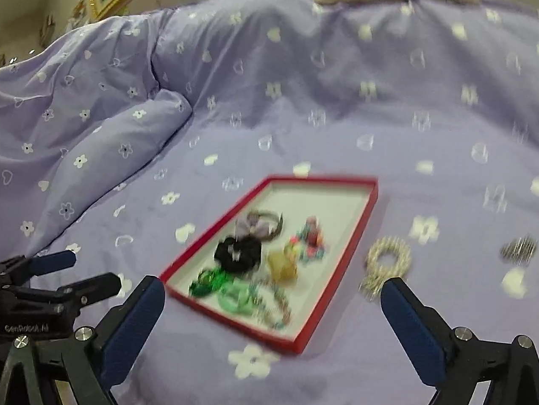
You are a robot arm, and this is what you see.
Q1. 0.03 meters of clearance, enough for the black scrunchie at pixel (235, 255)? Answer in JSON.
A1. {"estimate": false}

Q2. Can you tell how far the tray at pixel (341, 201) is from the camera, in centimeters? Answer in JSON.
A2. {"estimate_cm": 40.8}

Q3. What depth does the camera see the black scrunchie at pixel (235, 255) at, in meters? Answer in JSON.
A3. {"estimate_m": 0.337}

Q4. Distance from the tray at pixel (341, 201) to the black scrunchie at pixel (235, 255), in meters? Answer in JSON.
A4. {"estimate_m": 0.188}

